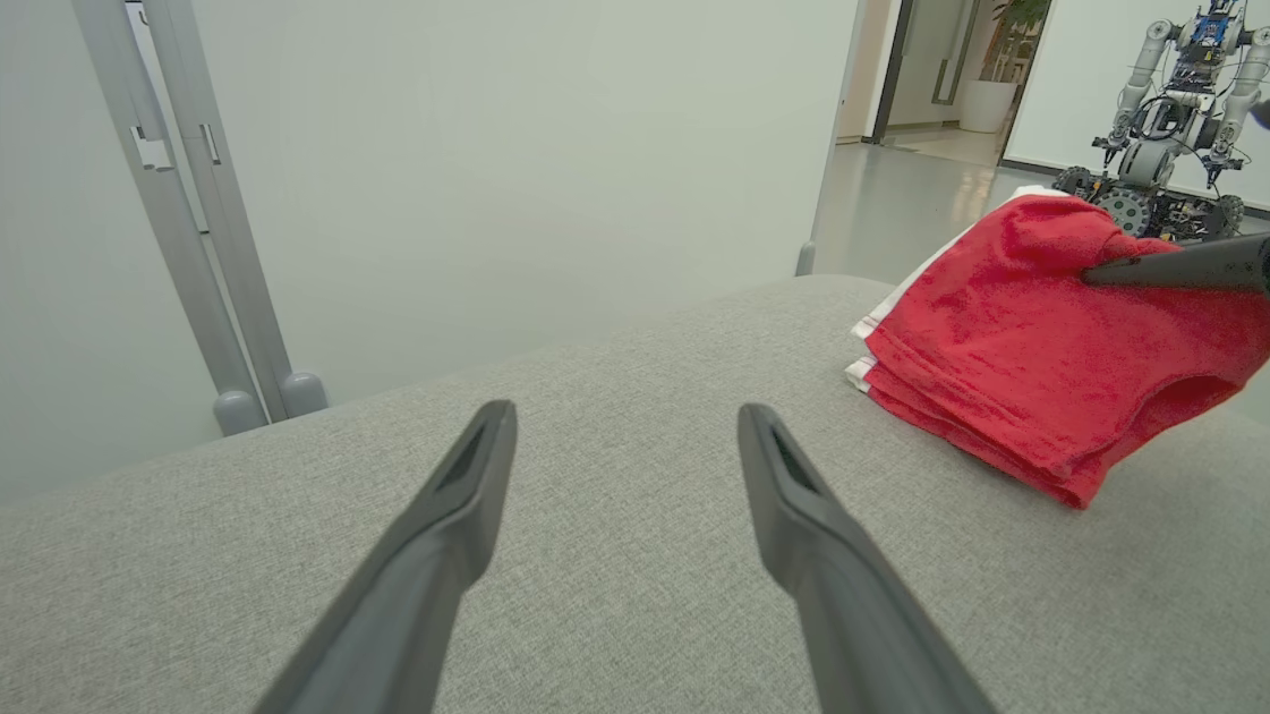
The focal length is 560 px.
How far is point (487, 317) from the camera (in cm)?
75.9
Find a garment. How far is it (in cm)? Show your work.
Position in the image: (1029, 329)
Edge pixels: (1003, 471), (1126, 235)
Span in the image = sqrt((1126 - 1003)^2 + (471 - 235)^2) = 266 px
Real span: about 14.2 cm
Distance = focal length * real span / span in the image = 560 * 14.2 / 266 = 29.9 cm
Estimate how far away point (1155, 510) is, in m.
0.291
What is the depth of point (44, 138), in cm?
42.8
